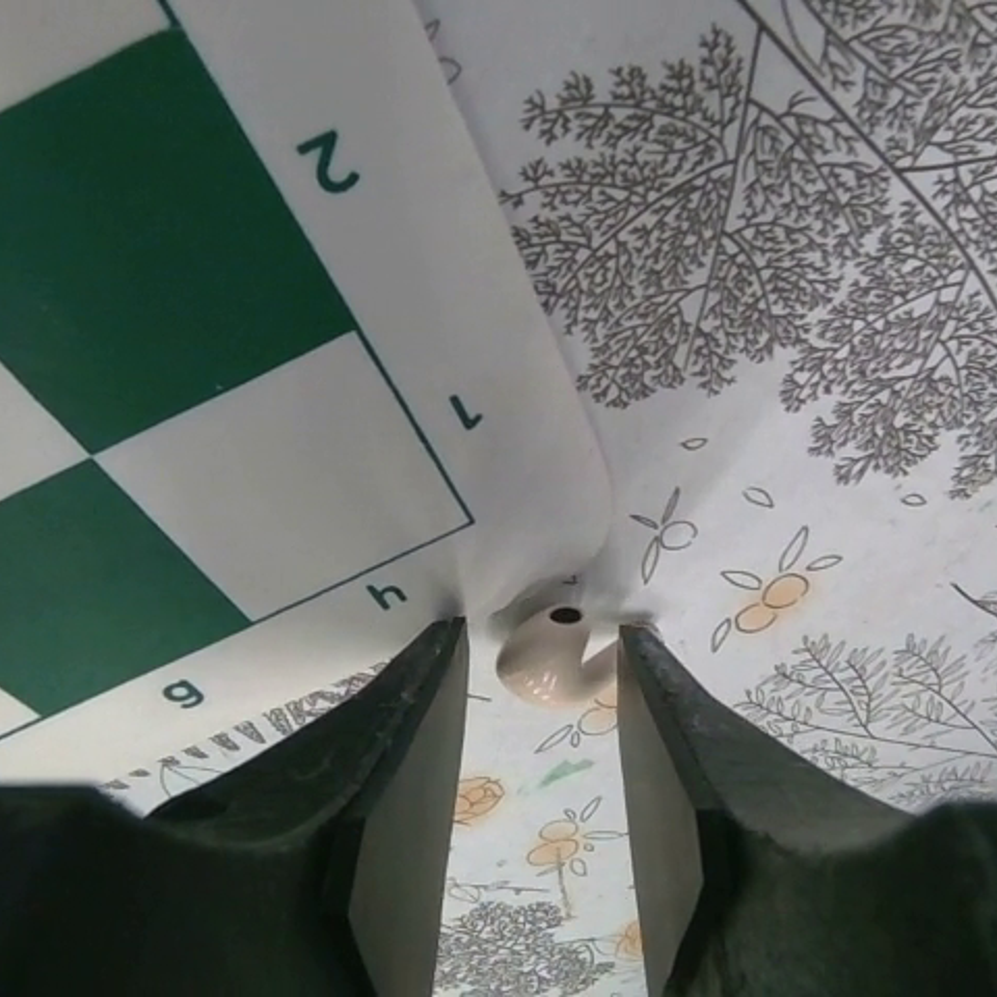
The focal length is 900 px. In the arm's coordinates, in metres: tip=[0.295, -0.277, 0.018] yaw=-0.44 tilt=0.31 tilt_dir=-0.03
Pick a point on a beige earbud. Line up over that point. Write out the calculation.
Beige earbud: at (551, 655)
Going straight down, the gripper lands at: (529, 608)
Error right in the picture ≈ 0.004 m
Error up in the picture ≈ -0.010 m
Picture right, in the arm's axes = (cos(yaw), sin(yaw)) = (cos(-0.44), sin(-0.44)) = (0.905, -0.426)
Picture up, in the arm's axes = (-sin(yaw), cos(yaw)) = (0.426, 0.905)
Move = error right * picture right + error up * picture up = 0.004 * (0.905, -0.426) + (-0.010) * (0.426, 0.905) = (-0.001, -0.011) m
Target = tip + move = (0.295, -0.277) + (-0.001, -0.011) = (0.294, -0.288) m
Distance to move = sqrt((-0.001)^2 + (-0.011)^2) = 0.011 m
Lined up already (within 0.02 m)? 0.011 < 0.02, so yes
